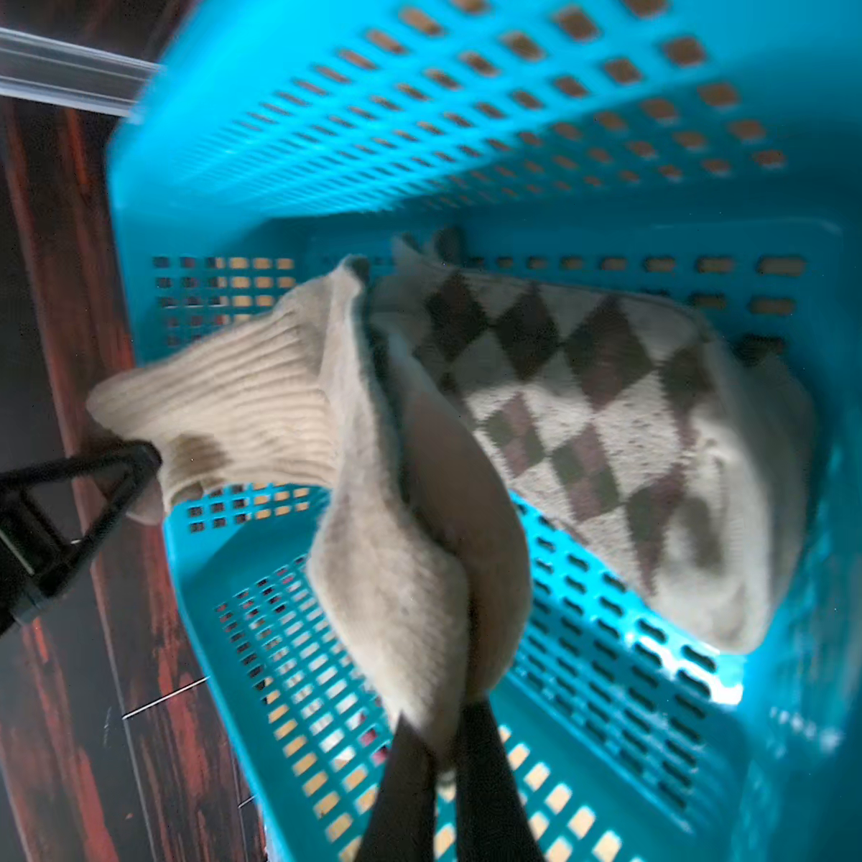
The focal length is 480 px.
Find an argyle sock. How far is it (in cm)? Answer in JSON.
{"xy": [589, 394], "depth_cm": 13.9}
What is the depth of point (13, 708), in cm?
51.2
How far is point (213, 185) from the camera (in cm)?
22.9
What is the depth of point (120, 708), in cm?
57.8
